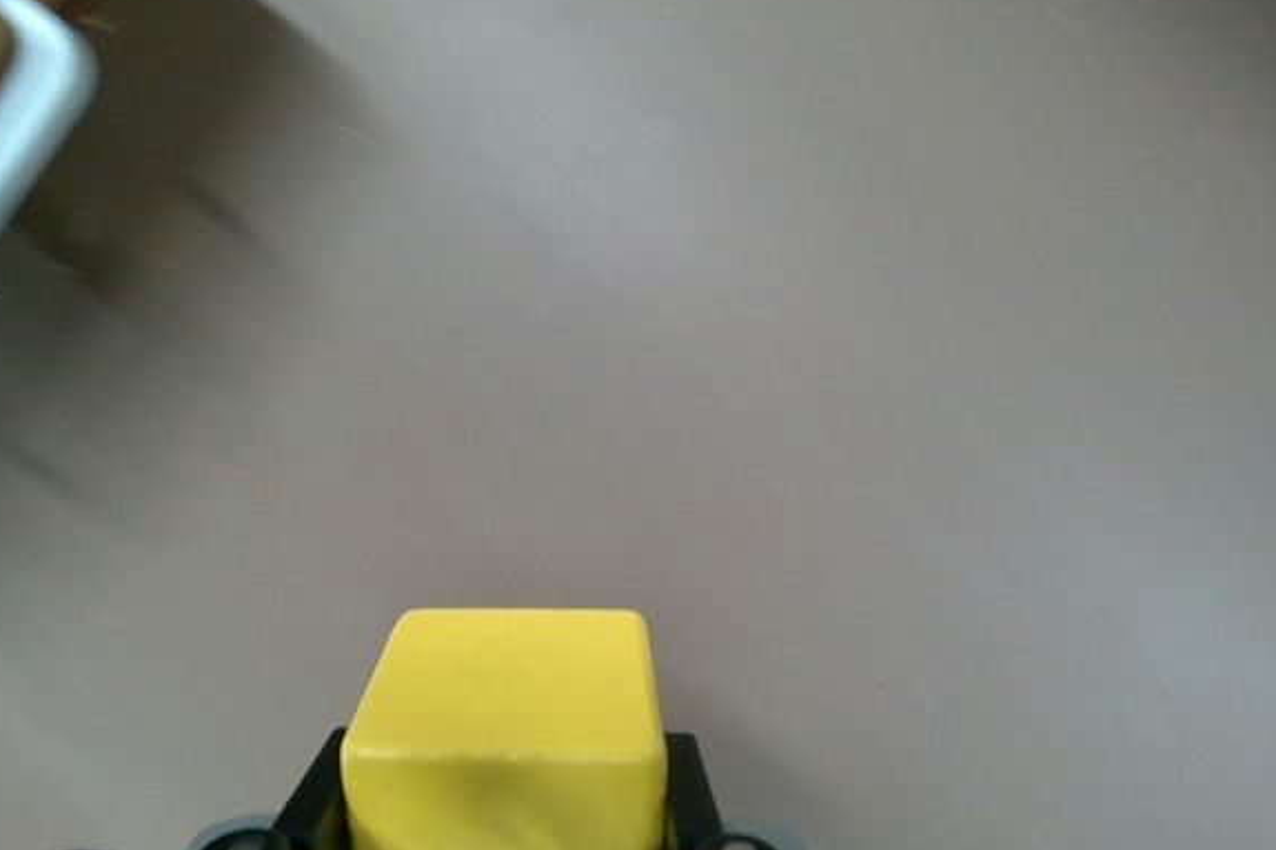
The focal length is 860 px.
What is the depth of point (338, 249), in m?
0.44
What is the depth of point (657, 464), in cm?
43.8
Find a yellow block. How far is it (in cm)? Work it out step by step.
Location: (504, 746)
Opposite edges: (347, 803), (662, 803)
Apparent size = 662 − 347 = 315 px
True size ≈ 5.0 cm
Distance from the camera = focal length × true size ÷ apparent size = 860 × 5.0 ÷ 315 = 13.7 cm
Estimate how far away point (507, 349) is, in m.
0.44
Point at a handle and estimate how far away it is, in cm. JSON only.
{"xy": [41, 98], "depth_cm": 29.3}
